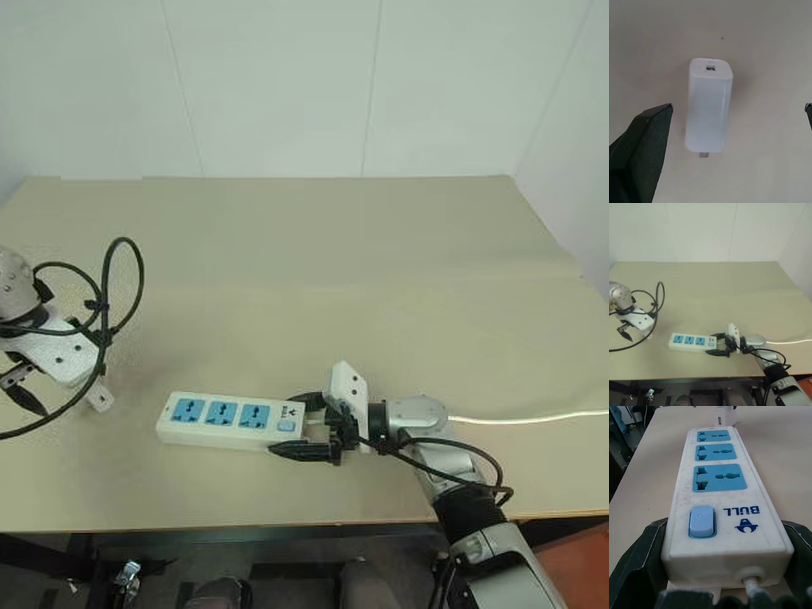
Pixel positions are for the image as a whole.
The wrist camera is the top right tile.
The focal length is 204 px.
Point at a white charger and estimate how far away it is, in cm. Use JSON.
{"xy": [707, 105], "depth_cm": 10.8}
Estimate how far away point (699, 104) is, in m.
0.107
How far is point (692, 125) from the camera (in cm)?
11.3
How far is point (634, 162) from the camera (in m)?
0.061
